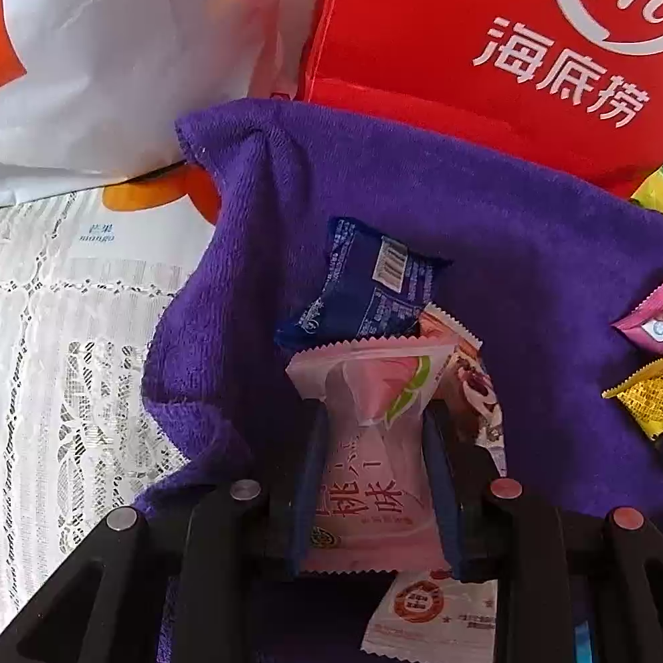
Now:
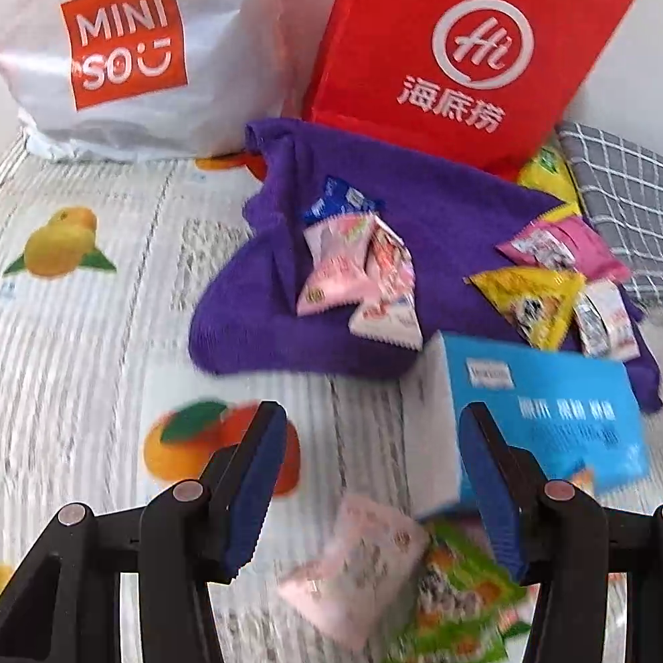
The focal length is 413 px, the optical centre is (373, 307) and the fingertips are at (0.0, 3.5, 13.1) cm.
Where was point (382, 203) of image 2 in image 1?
[440, 263]
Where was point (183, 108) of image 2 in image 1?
[36, 115]
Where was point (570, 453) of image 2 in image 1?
out of view
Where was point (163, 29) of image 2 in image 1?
out of view
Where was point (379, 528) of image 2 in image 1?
out of view
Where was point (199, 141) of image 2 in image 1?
[92, 161]
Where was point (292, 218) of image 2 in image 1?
[264, 334]
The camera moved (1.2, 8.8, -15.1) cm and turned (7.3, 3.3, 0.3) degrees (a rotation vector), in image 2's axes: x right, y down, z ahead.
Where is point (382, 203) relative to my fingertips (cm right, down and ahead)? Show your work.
In image 1: (440, 263)
Lens distortion: small
Corrected for the turn = (440, 263) rotated by (-7.3, -3.3, -0.3) degrees = (415, 316)
Shift in y = 316 - 203 = 113 px
Pixels from centre = 316 - 307 = 9 px
Depth = (focal length * move down - pixels from centre * move ahead) / shift = (413 * 8.8 - 9 * (-15.1)) / 113 = (3634.4 - (-135.9)) / 113 = 3770.3 / 113 = 33.4 cm
Right of the camera ≈ 0.8 cm
Down from the camera ≈ -8.6 cm
From the fingertips = (right, down, depth) - fingertips = (0.8, -8.6, 33.4) - (0.0, 3.5, 13.1) = (0.8, -12.1, 20.3) cm
Between the fingers? no
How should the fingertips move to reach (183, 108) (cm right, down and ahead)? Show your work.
In image 1: (36, 115)
Lens distortion: too large to triangulate
Estimated depth ≈ 24.7 cm
Right of the camera ≈ -13.5 cm
Down from the camera ≈ -14.2 cm
From the fingertips = (right, down, depth) - fingertips = (-13.5, -14.2, 24.7) - (0.0, 3.5, 13.1) = (-13.5, -17.7, 11.6) cm
Between the fingers? no
